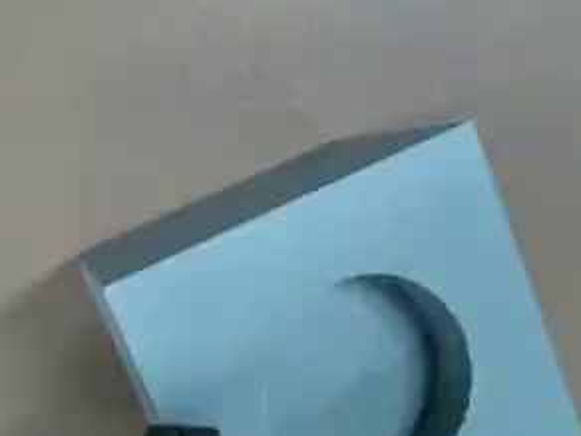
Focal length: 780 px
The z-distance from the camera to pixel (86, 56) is 22 cm.
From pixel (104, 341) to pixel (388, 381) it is 9 cm.
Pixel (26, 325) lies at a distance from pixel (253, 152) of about 8 cm.
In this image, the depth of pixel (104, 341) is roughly 22 cm.
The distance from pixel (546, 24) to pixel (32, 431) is 21 cm.
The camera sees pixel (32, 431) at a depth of 22 cm.
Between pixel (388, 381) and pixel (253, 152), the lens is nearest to pixel (388, 381).
